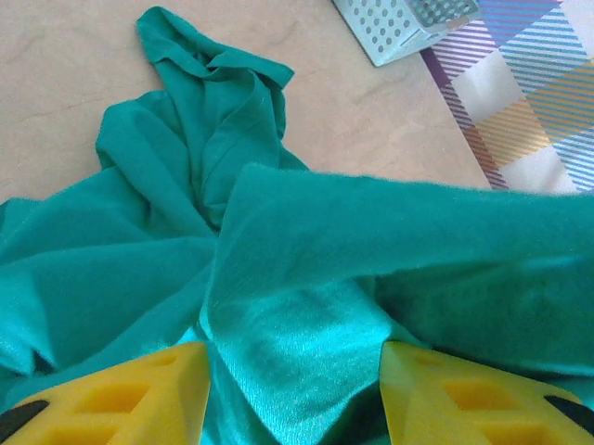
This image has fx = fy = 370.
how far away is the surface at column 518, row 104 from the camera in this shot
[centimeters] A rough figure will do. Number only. 58
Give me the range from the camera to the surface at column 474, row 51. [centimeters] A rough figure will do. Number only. 60
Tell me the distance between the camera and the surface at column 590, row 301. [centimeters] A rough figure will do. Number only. 7
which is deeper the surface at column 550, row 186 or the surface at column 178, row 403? surface at column 550, row 186
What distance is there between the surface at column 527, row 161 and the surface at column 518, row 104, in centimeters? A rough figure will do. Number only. 10
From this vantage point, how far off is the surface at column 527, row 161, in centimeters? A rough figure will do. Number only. 60
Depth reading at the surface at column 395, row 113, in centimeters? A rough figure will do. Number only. 50
